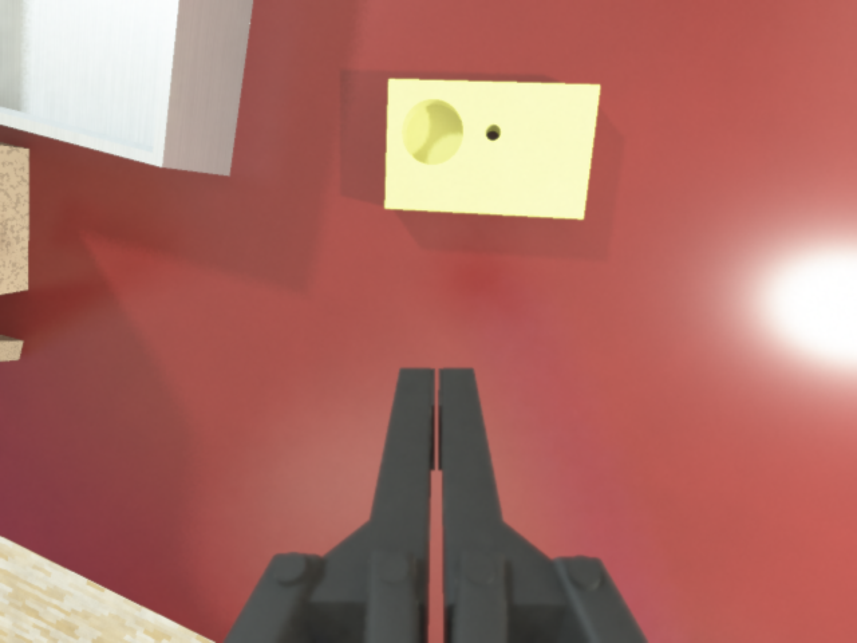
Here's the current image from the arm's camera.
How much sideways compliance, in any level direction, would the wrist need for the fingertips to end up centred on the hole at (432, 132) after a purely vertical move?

8.6cm

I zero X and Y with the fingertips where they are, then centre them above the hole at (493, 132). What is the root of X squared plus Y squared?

8.6cm

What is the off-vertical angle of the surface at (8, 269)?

0°

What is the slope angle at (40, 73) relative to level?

0°

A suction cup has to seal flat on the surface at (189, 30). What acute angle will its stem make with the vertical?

90°

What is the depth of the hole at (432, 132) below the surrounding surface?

1.3cm

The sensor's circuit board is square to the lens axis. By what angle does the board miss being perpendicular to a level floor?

75°

